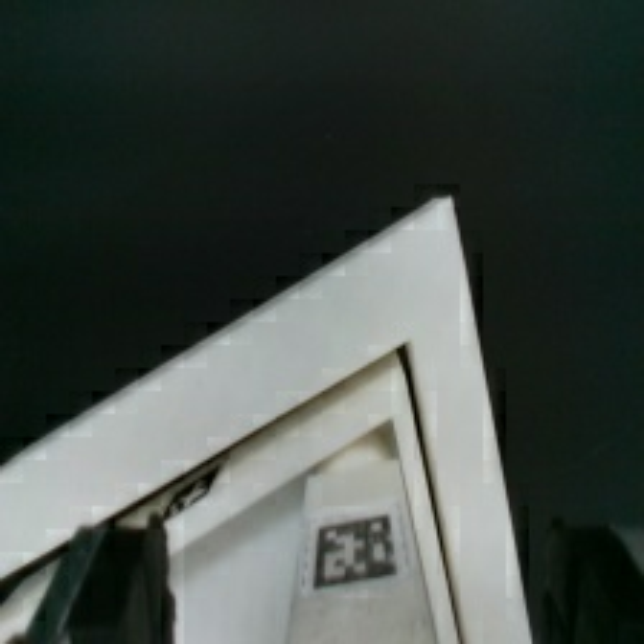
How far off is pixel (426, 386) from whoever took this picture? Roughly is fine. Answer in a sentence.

Pixel (426, 386) is at a depth of 14 centimetres.

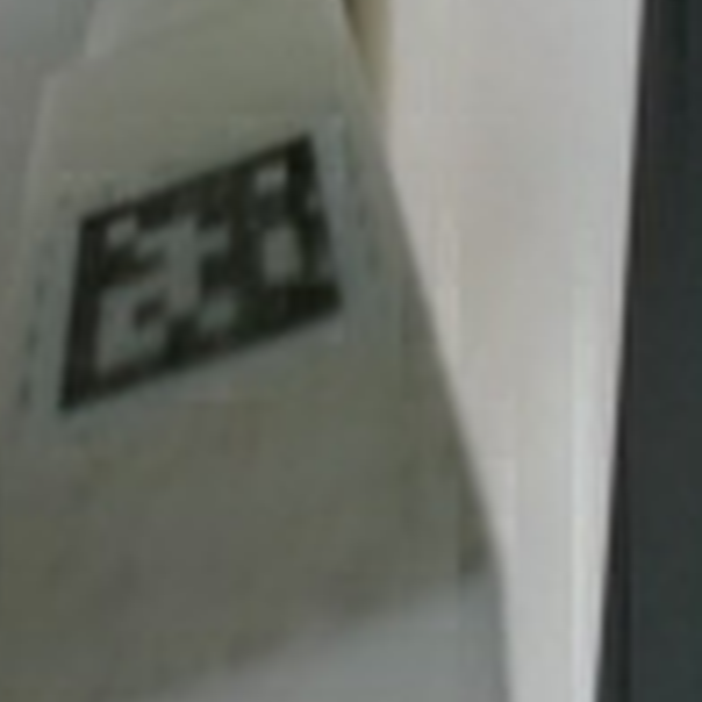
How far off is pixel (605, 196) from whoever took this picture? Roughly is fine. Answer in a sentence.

Pixel (605, 196) is at a depth of 13 centimetres.

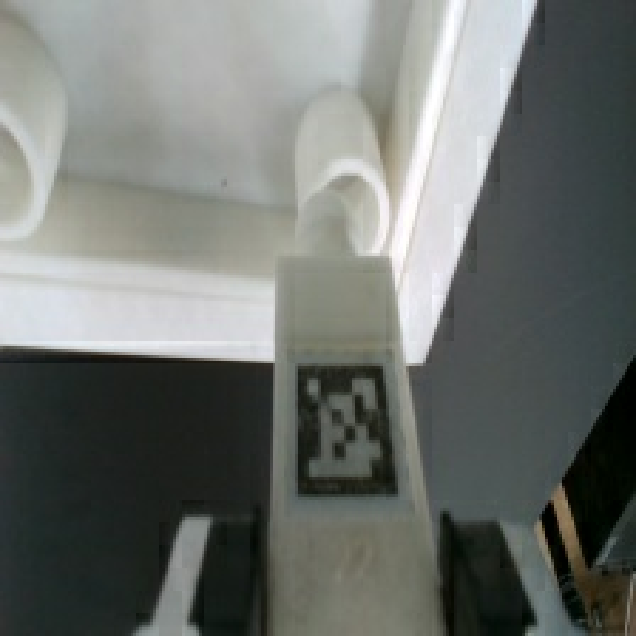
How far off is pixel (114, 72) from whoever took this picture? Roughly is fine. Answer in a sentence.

Pixel (114, 72) is at a depth of 16 centimetres.

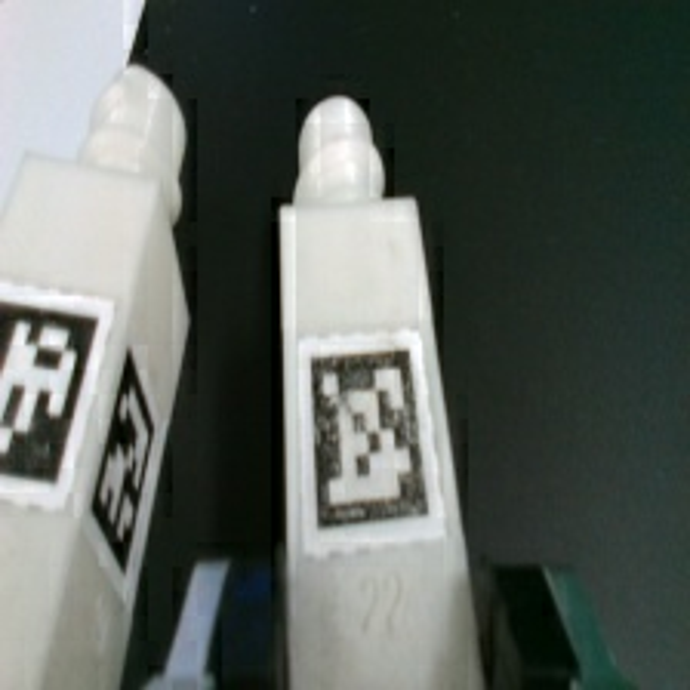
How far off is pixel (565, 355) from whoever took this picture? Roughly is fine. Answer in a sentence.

Pixel (565, 355) is at a depth of 13 centimetres.

